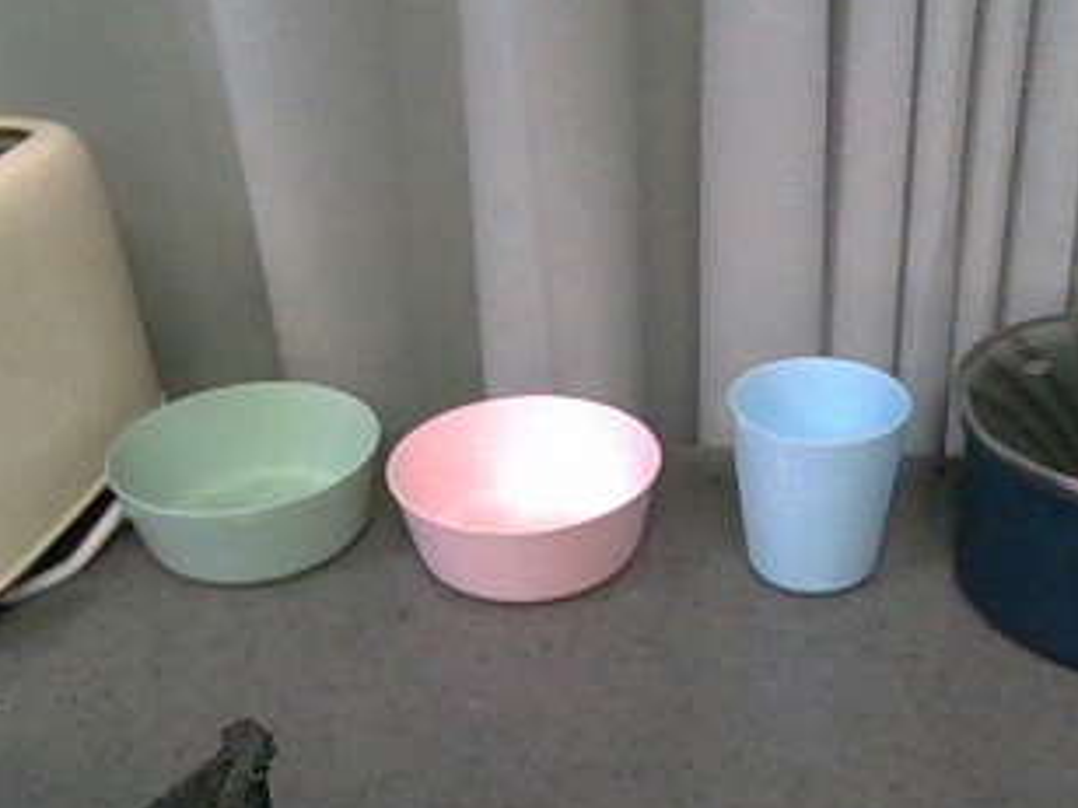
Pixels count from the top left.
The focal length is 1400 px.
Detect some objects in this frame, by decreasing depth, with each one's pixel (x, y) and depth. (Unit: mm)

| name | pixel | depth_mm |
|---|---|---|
| green bowl | [236, 484] | 645 |
| pink bowl | [512, 498] | 637 |
| light blue cup | [817, 438] | 605 |

